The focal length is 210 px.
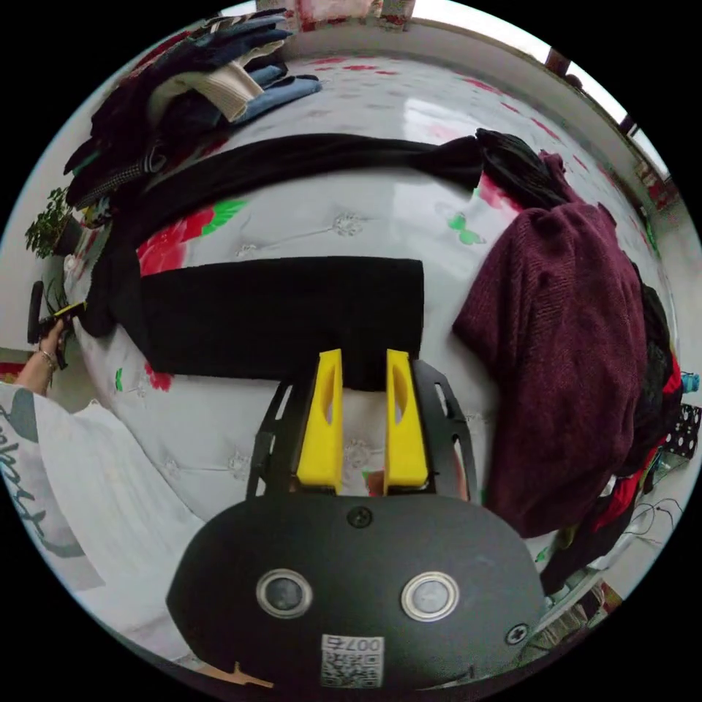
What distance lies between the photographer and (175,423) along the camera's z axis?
0.712ft

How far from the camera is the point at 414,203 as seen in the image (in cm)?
22.1

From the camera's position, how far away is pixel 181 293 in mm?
206

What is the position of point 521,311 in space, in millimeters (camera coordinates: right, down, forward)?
(173, -48, 168)

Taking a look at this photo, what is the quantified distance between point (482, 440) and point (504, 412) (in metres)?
0.04

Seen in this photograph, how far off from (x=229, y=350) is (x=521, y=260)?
1.132ft

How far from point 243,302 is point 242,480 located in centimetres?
21.3

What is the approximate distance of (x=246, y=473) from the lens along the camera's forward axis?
20.4 centimetres

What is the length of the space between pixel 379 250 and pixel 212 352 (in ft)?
0.74

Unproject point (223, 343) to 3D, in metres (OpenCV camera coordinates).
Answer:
(-0.145, -0.017, 0.202)

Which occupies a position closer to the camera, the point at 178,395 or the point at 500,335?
the point at 500,335

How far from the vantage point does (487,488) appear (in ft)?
0.64

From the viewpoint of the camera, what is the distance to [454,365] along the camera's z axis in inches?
8.12

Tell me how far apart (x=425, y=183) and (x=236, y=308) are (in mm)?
308

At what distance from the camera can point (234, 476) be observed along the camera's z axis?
0.688ft

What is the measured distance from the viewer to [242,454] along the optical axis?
21.1cm

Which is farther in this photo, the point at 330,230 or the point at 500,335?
the point at 330,230

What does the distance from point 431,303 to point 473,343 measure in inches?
2.45

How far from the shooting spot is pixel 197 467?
21.2 cm

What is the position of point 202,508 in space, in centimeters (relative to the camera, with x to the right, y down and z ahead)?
(-22.6, 22.5, 20.8)
